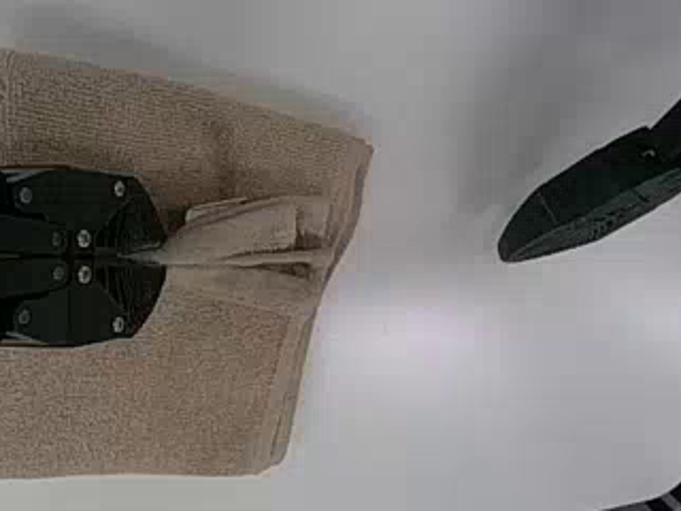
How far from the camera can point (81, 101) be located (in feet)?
0.631

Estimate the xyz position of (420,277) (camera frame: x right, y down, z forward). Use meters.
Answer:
(0.053, 0.015, 0.311)

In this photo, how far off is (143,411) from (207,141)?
0.151 metres

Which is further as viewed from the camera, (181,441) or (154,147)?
(181,441)

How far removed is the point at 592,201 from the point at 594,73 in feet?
0.330

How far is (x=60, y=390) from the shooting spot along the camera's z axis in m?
0.225

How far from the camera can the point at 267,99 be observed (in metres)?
0.230

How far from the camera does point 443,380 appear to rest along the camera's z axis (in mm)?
362

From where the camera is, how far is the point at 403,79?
248 mm

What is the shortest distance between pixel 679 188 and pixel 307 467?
0.994 feet

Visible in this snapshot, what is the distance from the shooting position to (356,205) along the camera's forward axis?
0.261 meters

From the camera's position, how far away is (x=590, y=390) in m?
0.429

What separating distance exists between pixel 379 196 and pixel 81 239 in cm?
16.6

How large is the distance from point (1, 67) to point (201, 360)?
16.5cm

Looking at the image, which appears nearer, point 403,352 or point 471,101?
point 471,101

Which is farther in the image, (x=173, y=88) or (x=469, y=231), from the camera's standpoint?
(x=469, y=231)

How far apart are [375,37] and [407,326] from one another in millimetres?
187

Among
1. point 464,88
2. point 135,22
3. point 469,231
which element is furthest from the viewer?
point 469,231

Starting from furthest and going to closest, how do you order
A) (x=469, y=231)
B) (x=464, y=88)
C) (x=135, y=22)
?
1. (x=469, y=231)
2. (x=464, y=88)
3. (x=135, y=22)

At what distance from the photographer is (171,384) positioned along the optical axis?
250 millimetres

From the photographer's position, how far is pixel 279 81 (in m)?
0.229

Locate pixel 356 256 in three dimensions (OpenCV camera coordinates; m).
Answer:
(0.009, 0.001, 0.287)

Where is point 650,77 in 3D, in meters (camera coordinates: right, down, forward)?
(0.195, -0.112, 0.298)
